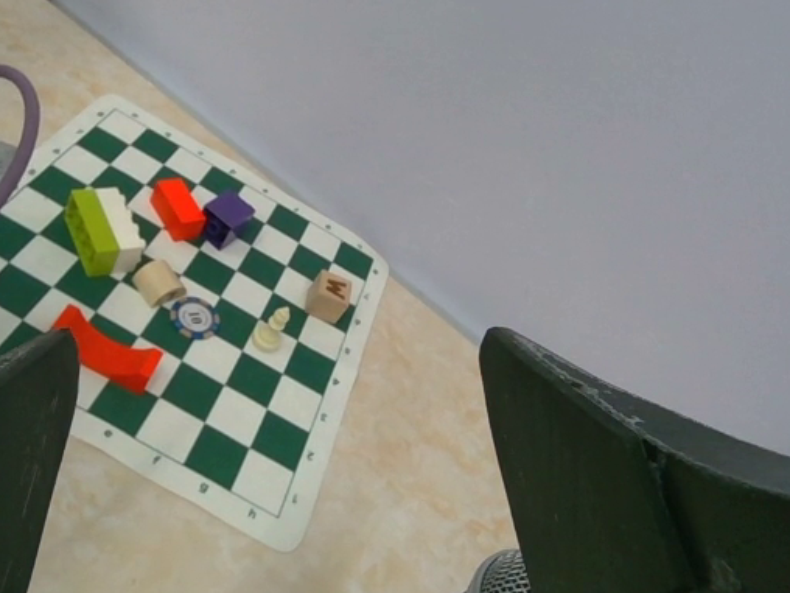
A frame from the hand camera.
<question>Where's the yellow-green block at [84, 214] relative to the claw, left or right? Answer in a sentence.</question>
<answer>The side of the gripper that the yellow-green block at [84, 214] is on is the left.</answer>
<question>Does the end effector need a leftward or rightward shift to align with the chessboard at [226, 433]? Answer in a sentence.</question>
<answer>Aligning the TCP with the chessboard at [226, 433] requires a shift to the left.</answer>
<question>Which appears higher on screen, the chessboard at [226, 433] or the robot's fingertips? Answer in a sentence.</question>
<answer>In the picture, the robot's fingertips appear higher than the chessboard at [226, 433].</answer>
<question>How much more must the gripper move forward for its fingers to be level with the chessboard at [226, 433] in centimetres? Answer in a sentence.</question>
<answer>In the gripper's forward direction, the gap from the tips to the chessboard at [226, 433] measures 13.2 cm.</answer>
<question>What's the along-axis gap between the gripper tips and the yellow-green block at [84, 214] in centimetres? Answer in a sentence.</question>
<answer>Depth-wise, along the approach, the yellow-green block at [84, 214] lies in front of the fingers by 27.7 cm.</answer>
